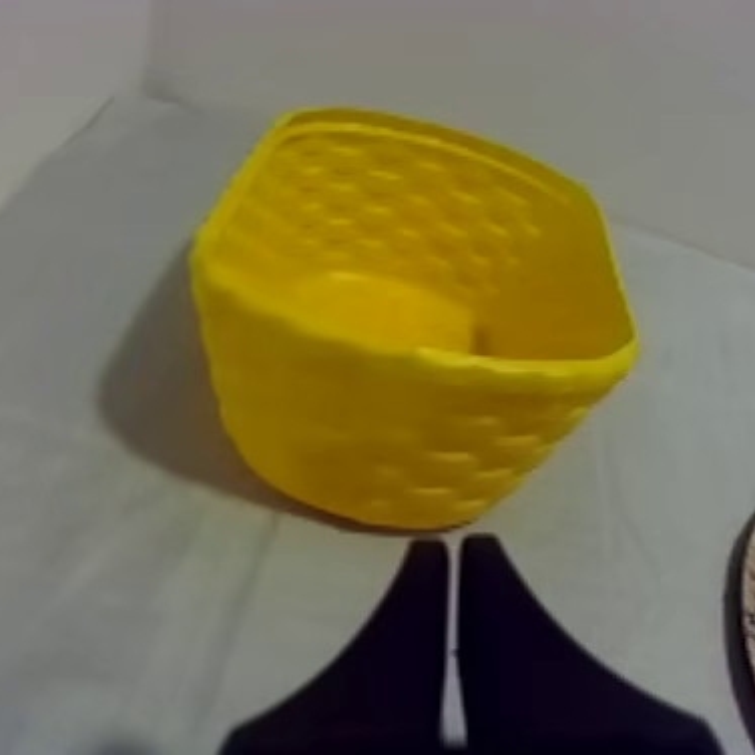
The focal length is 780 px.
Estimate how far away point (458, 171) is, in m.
0.472
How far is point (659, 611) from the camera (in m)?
0.359
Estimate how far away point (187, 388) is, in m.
0.397
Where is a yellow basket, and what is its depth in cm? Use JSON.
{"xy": [348, 388], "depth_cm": 28.9}
